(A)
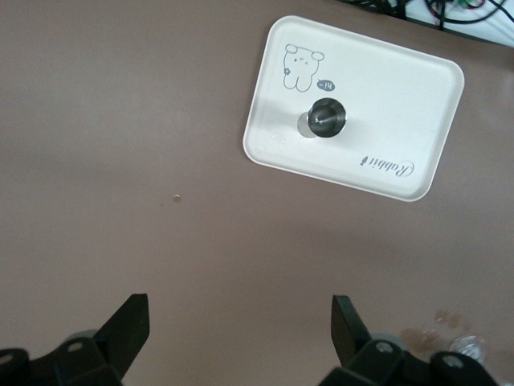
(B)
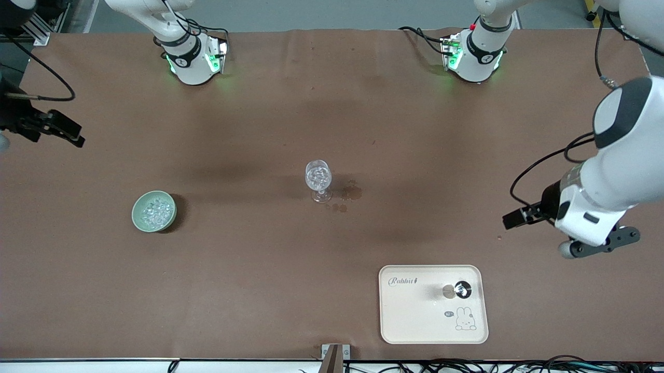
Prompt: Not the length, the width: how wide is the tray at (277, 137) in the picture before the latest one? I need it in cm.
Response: 31.3

